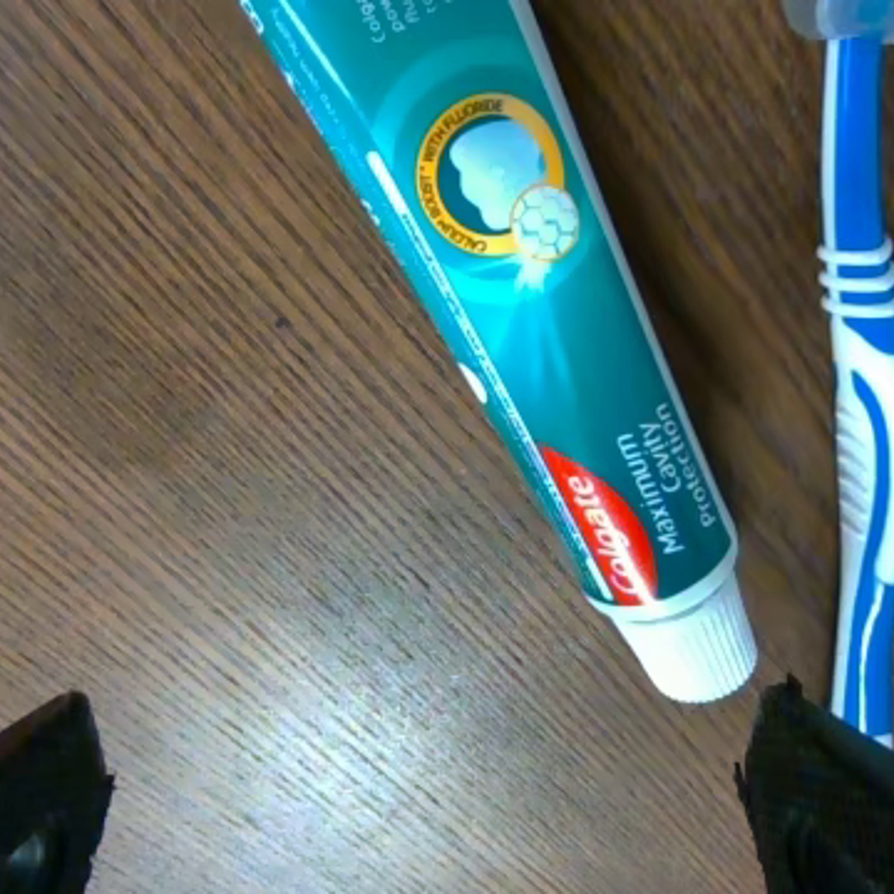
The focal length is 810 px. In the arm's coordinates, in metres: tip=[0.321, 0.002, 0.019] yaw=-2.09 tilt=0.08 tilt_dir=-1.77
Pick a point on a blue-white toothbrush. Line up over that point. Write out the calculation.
Blue-white toothbrush: pixel (870, 396)
Spot straight below the gripper: (410, 584)
Error right in the picture ≈ 0.058 m
Error up in the picture ≈ 0.033 m
Picture right, in the arm's axes = (cos(yaw), sin(yaw)) = (cos(-2.09), sin(-2.09)) = (-0.496, -0.868)
Picture up, in the arm's axes = (-sin(yaw), cos(yaw)) = (0.868, -0.496)
Move = error right × picture right + error up × picture up = 0.058 × (-0.496, -0.868) + 0.033 × (0.868, -0.496) = (0.000, -0.067) m
Target = tip + move = (0.321, 0.002) + (0.000, -0.067) = (0.321, -0.065) m
Length of the move = √(0.000² + (-0.067)²) = 0.067 m
Lined up before moving (within 0.02 m)? 0.067 ≥ 0.02, so no
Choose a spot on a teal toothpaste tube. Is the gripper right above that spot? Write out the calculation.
Teal toothpaste tube: pixel (502, 274)
Spot straight below the gripper: (410, 584)
Error right in the picture ≈ 0.009 m
Error up in the picture ≈ 0.051 m
Picture right, in the arm's axes = (cos(yaw), sin(yaw)) = (cos(-2.09), sin(-2.09)) = (-0.496, -0.868)
Picture up, in the arm's axes = (-sin(yaw), cos(yaw)) = (0.868, -0.496)
Move = error right × picture right + error up × picture up = 0.009 × (-0.496, -0.868) + 0.051 × (0.868, -0.496) = (0.040, -0.033) m
Target = tip + move = (0.321, 0.002) + (0.040, -0.033) = (0.361, -0.031) m
Length of the move = √(0.040² + (-0.033)²) = 0.052 m
Lined up (within 0.02 m)? 0.052 ≥ 0.02, so no
